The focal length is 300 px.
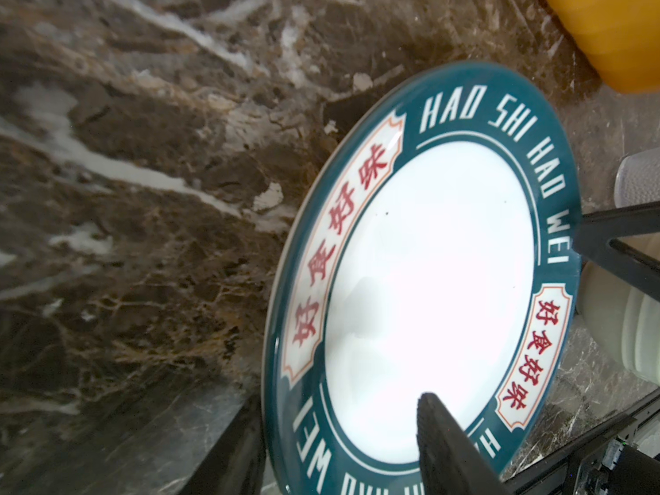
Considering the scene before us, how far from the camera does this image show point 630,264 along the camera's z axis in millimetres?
143

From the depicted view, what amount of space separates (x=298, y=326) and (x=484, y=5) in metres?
0.173

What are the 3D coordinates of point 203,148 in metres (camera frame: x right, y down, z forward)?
(-0.040, -0.030, 0.096)

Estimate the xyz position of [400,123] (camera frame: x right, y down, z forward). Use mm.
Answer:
(24, -39, 99)

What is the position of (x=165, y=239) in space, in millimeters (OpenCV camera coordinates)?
(-51, -2, 95)

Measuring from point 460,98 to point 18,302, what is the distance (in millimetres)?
150

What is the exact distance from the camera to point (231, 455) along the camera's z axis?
71 mm

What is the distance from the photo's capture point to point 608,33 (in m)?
0.162

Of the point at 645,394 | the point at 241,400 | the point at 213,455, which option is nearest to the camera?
the point at 213,455

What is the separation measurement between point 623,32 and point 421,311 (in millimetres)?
184

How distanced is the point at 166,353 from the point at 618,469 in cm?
48.8

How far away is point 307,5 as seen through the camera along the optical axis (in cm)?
10.5

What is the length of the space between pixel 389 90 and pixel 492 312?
0.130 metres

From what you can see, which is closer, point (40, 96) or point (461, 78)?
point (40, 96)

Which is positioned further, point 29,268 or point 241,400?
point 241,400

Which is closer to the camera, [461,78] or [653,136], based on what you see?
[461,78]

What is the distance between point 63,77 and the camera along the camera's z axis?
78mm

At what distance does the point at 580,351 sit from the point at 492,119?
0.273m

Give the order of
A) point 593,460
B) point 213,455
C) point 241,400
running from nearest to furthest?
point 213,455 → point 241,400 → point 593,460

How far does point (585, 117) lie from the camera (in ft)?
0.716

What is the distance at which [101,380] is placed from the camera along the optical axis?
0.304 ft

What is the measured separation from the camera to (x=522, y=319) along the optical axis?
7.28 inches

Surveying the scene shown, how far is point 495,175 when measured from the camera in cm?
14.7
